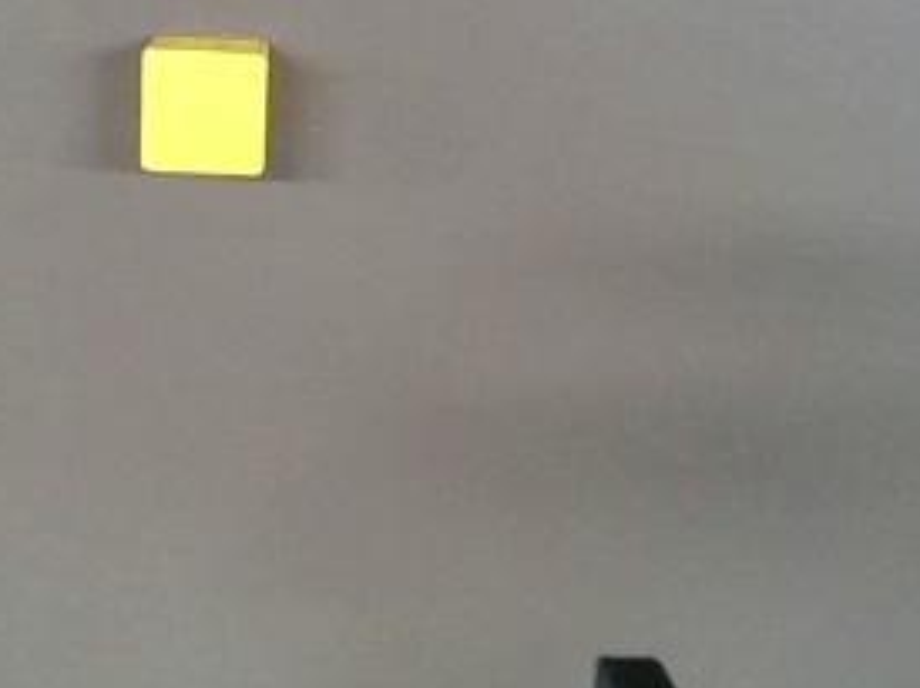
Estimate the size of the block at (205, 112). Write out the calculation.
True span ≈ 5.4 cm
Edge pixels: (202, 174), (209, 37)
Span in pixels = sqrt((209 - 202)^2 + (174 - 37)^2) = 137 px
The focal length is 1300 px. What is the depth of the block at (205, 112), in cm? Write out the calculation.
Depth = focal length * true span / span in pixels = 1300 * 5.4 / 137 = 51.2 cm
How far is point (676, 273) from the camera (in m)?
0.59
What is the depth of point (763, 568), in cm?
62.4
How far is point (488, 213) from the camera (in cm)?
58.0
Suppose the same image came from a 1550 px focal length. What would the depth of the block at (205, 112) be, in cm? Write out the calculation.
Depth = focal length * true span / span in pixels = 1550 * 5.4 / 137 = 61.1 cm
